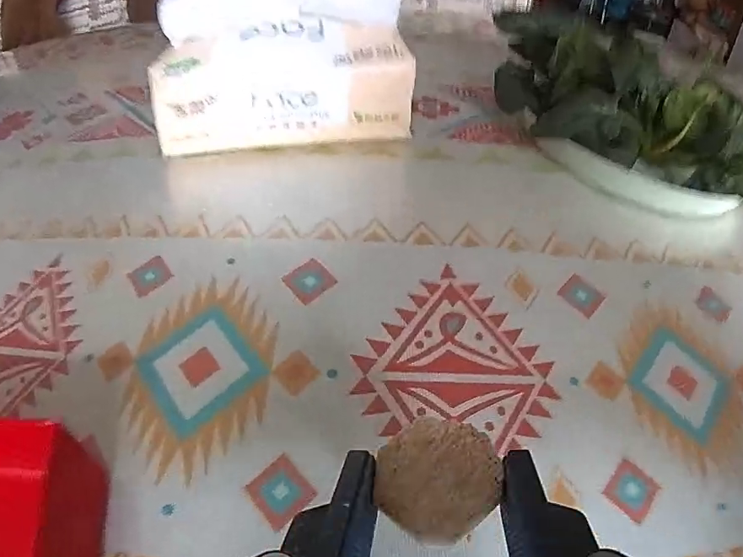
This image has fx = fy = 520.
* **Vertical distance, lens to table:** 147 millimetres.
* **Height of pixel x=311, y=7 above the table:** 72 millimetres.
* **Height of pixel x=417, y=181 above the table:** 0 millimetres.
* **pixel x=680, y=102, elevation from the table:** 55 millimetres.
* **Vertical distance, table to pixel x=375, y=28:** 60 millimetres.
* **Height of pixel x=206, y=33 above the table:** 64 millimetres.
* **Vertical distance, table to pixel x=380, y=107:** 26 millimetres.
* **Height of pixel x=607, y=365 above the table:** 0 millimetres.
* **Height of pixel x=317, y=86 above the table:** 39 millimetres.
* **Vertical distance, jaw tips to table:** 26 millimetres.
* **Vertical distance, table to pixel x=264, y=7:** 74 millimetres.
